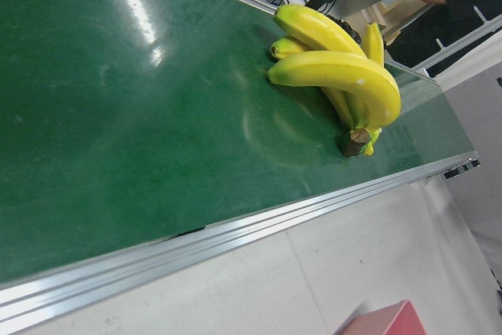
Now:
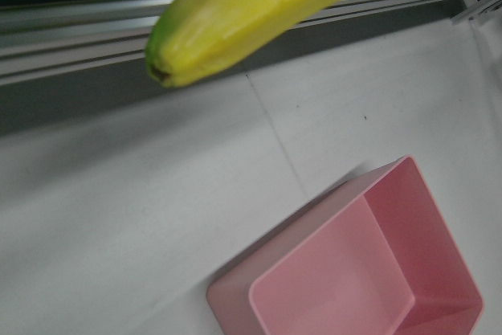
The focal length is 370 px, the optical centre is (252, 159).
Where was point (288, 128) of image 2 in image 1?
[312, 270]
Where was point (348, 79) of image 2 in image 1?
[347, 228]
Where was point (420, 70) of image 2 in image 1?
[391, 221]
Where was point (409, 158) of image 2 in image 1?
[408, 304]
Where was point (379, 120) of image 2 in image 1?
[370, 264]
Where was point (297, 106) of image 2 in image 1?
[316, 251]
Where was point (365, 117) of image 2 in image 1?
[361, 261]
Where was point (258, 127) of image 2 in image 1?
[292, 268]
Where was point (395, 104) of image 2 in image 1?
[379, 250]
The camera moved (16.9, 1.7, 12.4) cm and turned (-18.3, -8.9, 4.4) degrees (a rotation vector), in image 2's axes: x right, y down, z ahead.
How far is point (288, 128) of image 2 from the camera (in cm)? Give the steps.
Match in image 1: (312, 270)
Lens distortion: small
Without the rotation = (312, 270) rotated by (18.3, 8.9, -4.4) degrees = (374, 143)
Parallax in x = 374 - 288 = 86 px
Pixels from centre = 374 - 252 = 122 px
Depth = (focal length * move right - pixels from centre * move ahead) / parallax = (370 * 16.9 - 122 * 12.4) / 86 = (6253 - 1512.8) / 86 = 4740.2 / 86 = 55.1 cm
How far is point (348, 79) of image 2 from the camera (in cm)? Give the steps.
Match in image 1: (347, 228)
Lens distortion: small
Without the rotation = (347, 228) rotated by (18.3, 8.9, -4.4) degrees = (412, 99)
Parallax in x = 412 - 348 = 64 px
Pixels from centre = 412 - 252 = 160 px
Depth = (focal length * move right - pixels from centre * move ahead) / parallax = (370 * 16.9 - 160 * 12.4) / 64 = (6253 - 1984) / 64 = 4269 / 64 = 66.7 cm
